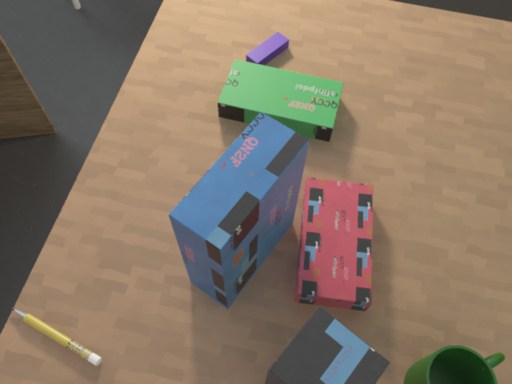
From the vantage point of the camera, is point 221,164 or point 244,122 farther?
point 244,122

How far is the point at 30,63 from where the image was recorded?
2.011 m

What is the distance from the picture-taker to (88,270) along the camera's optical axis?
65.0 centimetres

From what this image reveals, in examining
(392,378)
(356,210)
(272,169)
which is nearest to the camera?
(272,169)

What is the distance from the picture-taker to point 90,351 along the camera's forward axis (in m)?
0.592

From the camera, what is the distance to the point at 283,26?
34.40 inches

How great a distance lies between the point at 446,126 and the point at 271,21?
14.15 inches

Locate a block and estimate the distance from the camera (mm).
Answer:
(268, 50), 820 mm

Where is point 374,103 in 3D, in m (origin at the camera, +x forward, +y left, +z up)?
(0.793, -0.193, 0.145)

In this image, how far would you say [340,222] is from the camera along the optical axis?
649 millimetres

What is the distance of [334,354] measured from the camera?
40.7 centimetres

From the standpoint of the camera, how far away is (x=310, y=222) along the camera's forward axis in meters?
0.647

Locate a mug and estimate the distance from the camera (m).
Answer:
(454, 367), 0.585 m

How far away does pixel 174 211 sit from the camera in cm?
46.2

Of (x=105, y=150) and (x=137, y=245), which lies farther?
(x=105, y=150)

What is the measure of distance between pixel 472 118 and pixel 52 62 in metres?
1.770

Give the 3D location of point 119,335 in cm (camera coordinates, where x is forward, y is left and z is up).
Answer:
(60.9, 17.2, -18.1)

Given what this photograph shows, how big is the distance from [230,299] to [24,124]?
1.479 metres

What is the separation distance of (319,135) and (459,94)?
259 millimetres
